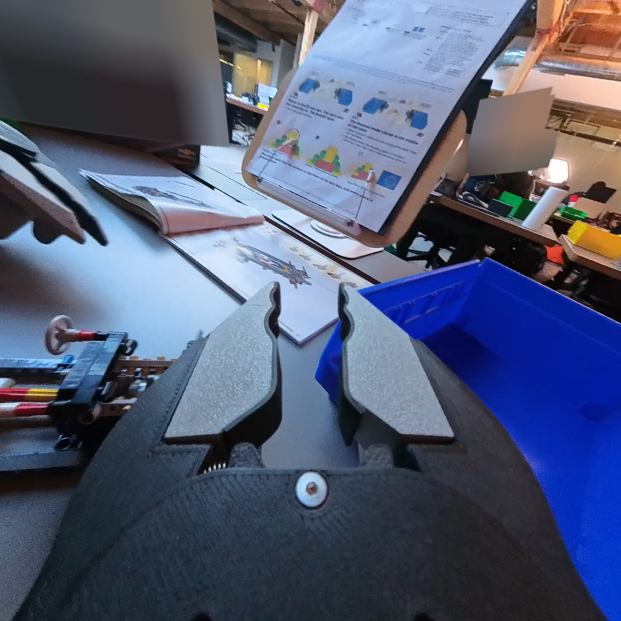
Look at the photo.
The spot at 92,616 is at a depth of 36 millimeters.
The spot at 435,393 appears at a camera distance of 74 millimeters.
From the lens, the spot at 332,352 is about 194 millimeters away.
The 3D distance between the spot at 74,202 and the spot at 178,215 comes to 142 millimeters.
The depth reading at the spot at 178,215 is 372 millimeters.
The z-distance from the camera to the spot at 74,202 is 238 millimeters.
